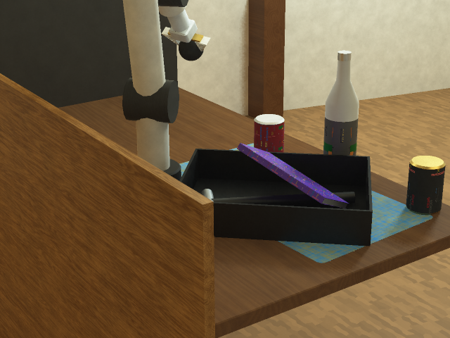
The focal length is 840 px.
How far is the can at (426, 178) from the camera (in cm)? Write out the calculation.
Real span ≈ 12.6 cm
Endpoints: (423, 214), (428, 155)
Span in pixels = √((428 - 423)² + (214 - 155)²) = 59 px
Distance = focal length · real span / span in pixels = 840 · 12.6 / 59 = 179.4 cm
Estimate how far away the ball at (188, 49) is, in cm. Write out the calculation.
Real span ≈ 6.2 cm
Endpoints: (180, 42), (198, 58)
Span in pixels = √((198 - 180)² + (58 - 42)²) = 24 px
Distance = focal length · real span / span in pixels = 840 · 6.2 / 24 = 217.0 cm
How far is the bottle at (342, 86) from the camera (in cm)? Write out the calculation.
Real span ≈ 23.5 cm
Endpoints: (339, 154), (344, 50)
Span in pixels = √((344 - 339)² + (154 - 50)²) = 104 px
Distance = focal length · real span / span in pixels = 840 · 23.5 / 104 = 189.8 cm
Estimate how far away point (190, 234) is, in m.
1.332
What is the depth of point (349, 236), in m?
1.641
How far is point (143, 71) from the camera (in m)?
1.810
